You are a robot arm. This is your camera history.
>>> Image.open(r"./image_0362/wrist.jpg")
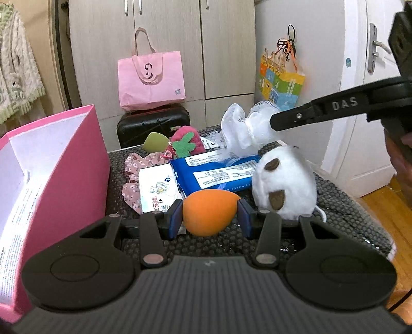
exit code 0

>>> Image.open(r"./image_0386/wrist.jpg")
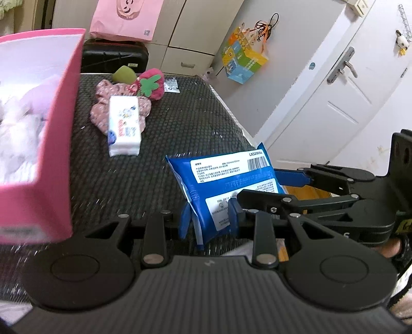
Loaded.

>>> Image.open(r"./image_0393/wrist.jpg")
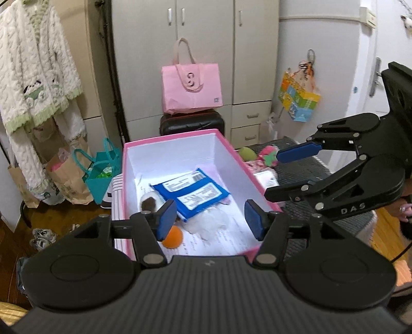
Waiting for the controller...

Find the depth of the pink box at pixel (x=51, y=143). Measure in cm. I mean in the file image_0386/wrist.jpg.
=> 10.1 cm.
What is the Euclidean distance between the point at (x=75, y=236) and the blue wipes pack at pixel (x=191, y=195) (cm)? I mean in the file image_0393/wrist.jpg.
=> roughly 25.8 cm
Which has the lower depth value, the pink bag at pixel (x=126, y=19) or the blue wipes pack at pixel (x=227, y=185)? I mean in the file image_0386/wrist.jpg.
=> It looks like the blue wipes pack is nearer.
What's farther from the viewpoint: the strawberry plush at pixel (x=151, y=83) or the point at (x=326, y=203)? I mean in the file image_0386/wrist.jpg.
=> The strawberry plush at pixel (x=151, y=83) is deeper.
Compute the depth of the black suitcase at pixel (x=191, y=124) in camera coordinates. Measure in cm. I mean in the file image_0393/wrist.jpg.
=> Maybe 101.3 cm.
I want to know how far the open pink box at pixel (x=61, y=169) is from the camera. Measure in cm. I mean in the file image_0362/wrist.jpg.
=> I'd estimate 12.2 cm.
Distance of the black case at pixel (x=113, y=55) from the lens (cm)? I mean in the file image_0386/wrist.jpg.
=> Looks like 69.6 cm.
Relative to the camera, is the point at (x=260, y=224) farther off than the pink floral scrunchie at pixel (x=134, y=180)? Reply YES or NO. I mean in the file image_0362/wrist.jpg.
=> NO.
